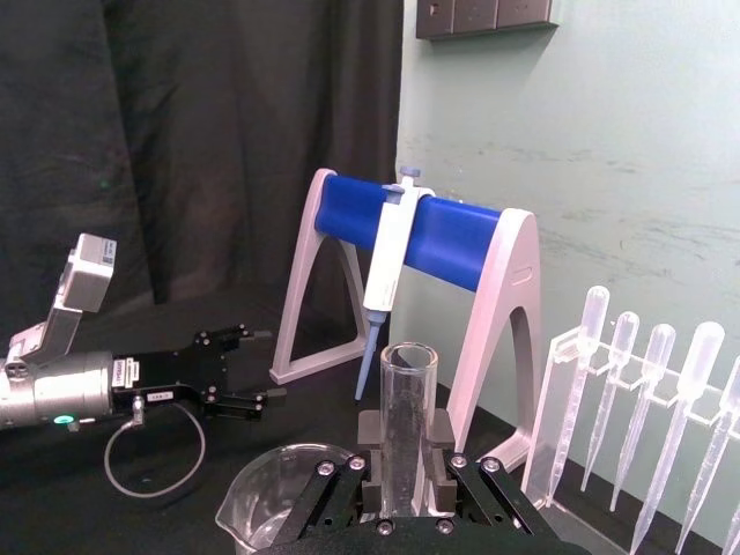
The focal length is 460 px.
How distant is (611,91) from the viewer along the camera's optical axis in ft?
2.132

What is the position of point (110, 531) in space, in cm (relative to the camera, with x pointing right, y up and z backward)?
(-22.5, -22.0, -39.2)

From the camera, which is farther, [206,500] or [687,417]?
[206,500]

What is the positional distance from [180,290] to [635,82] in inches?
32.19

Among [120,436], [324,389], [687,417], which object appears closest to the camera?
[687,417]

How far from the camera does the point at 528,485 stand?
39.7cm

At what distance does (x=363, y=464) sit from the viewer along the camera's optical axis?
0.457ft

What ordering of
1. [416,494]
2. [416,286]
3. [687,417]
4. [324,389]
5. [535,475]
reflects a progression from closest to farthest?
[416,494]
[687,417]
[535,475]
[324,389]
[416,286]

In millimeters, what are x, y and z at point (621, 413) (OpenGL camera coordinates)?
(419, -225, -752)

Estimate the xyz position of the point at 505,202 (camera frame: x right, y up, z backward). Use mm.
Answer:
(247, 137, -823)

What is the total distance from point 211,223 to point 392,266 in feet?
1.736

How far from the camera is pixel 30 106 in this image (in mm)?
617

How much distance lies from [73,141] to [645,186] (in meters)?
0.830

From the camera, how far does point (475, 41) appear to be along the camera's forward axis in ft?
2.591

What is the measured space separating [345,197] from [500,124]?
1.342ft

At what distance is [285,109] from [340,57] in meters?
0.143

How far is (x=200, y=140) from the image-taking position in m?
0.781

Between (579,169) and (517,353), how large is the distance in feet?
1.330

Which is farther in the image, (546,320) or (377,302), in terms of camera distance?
(546,320)

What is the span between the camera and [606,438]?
2.560ft

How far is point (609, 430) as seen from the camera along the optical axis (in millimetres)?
775

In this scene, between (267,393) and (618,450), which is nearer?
(267,393)

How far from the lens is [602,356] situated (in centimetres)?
33.3
